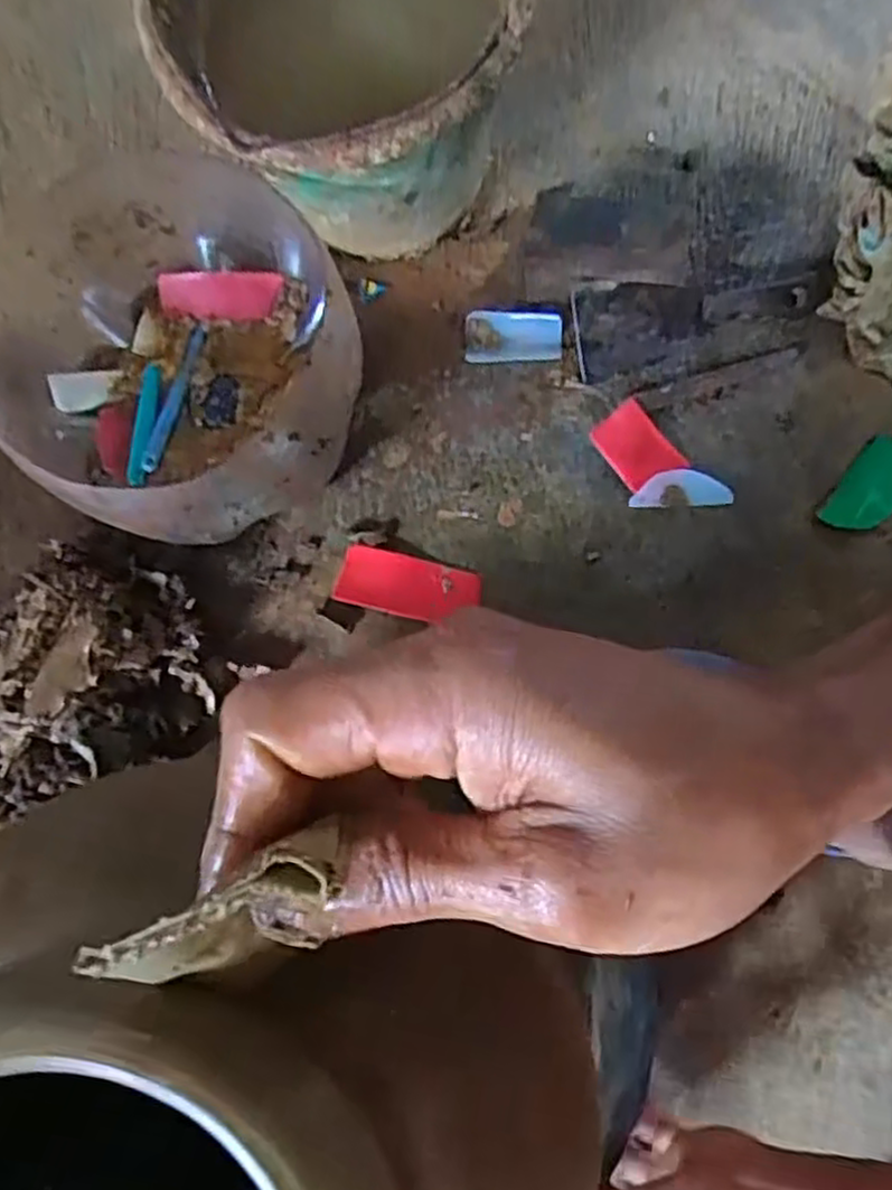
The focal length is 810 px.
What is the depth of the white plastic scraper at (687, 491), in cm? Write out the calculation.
Edges: (629, 497), (734, 495)
Actual size ≈ 8.0 cm
Size in the image = √((734 − 629)² + (497 − 495)²) = 105 px
Depth = focal length × actual size ÷ size in the image = 810 × 8.0 ÷ 105 = 61.7 cm
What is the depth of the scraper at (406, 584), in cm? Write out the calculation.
Edges: (339, 569), (478, 604)
Actual size ≈ 10.8 cm
Size in the image = √((478 − 339)² + (604 − 569)²) = 143 px
Depth = focal length × actual size ÷ size in the image = 810 × 10.8 ÷ 143 = 61.2 cm
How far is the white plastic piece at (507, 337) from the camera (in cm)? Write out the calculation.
Edges: (463, 336), (564, 336)
Actual size ≈ 8.0 cm
Size in the image = 564 − 463 = 101 px
Depth = focal length × actual size ÷ size in the image = 810 × 8.0 ÷ 101 = 64.2 cm
